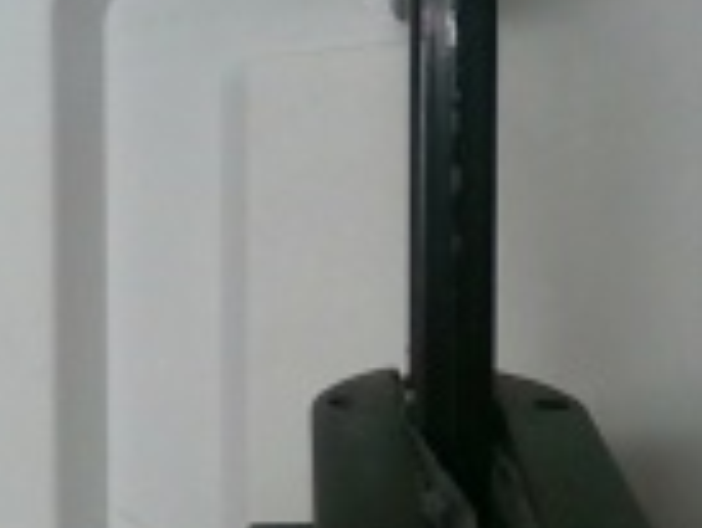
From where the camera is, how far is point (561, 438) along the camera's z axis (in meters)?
0.09

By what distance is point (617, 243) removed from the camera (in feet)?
0.51

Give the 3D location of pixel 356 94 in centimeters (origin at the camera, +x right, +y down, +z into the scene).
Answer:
(0.1, -2.5, 16.9)

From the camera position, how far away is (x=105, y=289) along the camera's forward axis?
7.41 inches

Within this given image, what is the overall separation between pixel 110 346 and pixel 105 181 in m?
0.03

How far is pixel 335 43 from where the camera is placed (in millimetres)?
171

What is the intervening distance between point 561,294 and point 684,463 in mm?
29

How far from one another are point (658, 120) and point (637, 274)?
0.02 meters

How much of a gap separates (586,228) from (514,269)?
1.2cm

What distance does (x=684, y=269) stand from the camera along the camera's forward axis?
15.3cm

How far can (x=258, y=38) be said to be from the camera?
17.7 cm

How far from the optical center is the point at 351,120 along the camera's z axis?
0.17m

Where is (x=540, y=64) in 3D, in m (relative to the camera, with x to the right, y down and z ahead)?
(0.027, -0.028, 0.162)

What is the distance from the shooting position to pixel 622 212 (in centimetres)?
15.6

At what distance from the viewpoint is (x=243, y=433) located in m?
0.18

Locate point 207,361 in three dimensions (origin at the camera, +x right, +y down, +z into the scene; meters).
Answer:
(-0.023, 0.016, 0.179)
